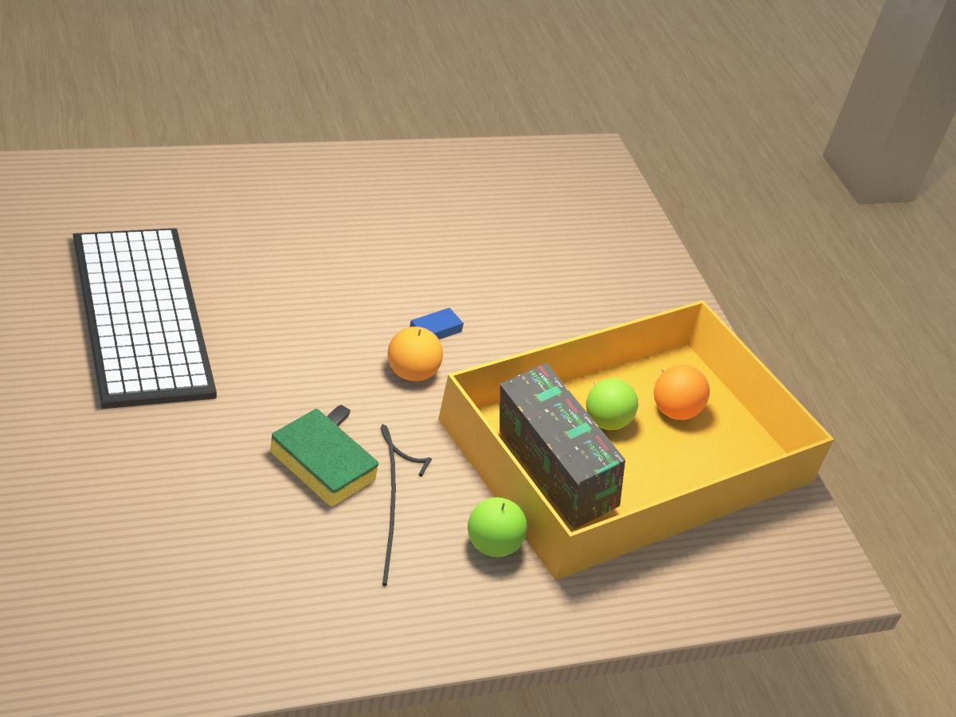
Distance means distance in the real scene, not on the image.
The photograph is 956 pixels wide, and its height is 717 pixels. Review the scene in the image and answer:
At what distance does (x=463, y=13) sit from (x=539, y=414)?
2219 millimetres

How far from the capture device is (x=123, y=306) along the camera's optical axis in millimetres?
1762

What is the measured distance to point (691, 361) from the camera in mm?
1890

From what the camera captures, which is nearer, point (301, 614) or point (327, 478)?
point (301, 614)

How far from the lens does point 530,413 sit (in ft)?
5.391

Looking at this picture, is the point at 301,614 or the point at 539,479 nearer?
the point at 301,614

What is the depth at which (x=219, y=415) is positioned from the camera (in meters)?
1.683

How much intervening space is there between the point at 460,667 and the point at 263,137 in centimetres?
187.9

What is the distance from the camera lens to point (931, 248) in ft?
10.718

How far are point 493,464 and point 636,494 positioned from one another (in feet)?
0.586

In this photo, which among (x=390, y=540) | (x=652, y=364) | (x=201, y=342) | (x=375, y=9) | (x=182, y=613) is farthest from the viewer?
(x=375, y=9)

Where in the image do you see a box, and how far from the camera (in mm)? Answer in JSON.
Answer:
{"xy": [561, 445], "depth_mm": 1613}

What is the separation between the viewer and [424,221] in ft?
6.593

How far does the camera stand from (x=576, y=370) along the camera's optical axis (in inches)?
71.54

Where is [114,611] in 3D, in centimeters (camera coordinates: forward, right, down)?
(146.5, -36.4, 25.3)

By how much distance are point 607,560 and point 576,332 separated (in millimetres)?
375

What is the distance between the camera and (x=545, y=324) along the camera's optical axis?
74.68 inches

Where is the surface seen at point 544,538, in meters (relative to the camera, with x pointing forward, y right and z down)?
(1.589, 0.072, 0.195)
